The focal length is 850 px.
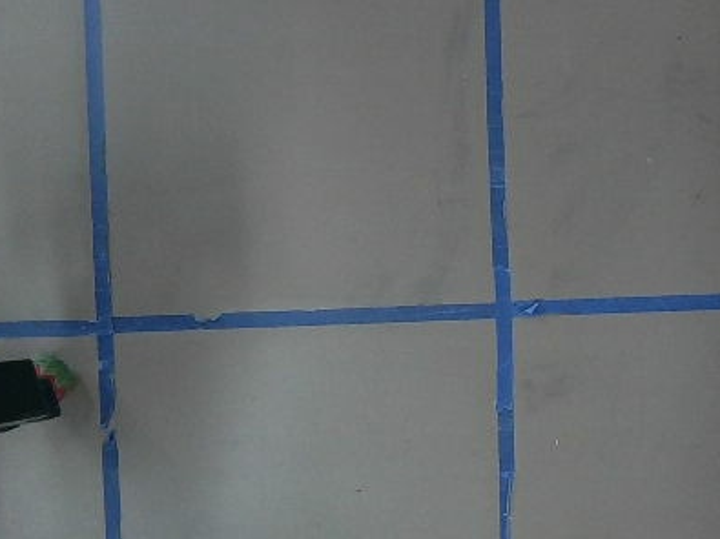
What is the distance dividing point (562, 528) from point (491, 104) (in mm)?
265

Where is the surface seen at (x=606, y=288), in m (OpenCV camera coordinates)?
(0.151, 0.012, 0.509)

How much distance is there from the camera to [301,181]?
0.522 metres

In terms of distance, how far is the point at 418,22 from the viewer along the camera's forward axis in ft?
1.698

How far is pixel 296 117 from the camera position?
52.2cm

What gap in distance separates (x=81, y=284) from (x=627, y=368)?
1.105 feet

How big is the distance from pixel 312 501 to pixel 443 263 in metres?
0.168

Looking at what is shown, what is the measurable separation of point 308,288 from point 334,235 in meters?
0.036

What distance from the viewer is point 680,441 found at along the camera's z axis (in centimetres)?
50.5

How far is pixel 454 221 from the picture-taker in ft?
1.692

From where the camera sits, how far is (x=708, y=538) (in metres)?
0.504

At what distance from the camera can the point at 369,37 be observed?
52.0cm

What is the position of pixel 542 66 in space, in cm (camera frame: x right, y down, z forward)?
(11.1, -12.4, 51.2)

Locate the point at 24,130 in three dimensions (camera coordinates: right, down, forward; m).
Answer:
(-0.199, -0.083, 0.533)

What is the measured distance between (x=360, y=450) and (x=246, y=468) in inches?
2.75

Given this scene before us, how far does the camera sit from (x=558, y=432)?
510 millimetres

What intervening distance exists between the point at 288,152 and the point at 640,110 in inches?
8.49

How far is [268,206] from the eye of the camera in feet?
1.718
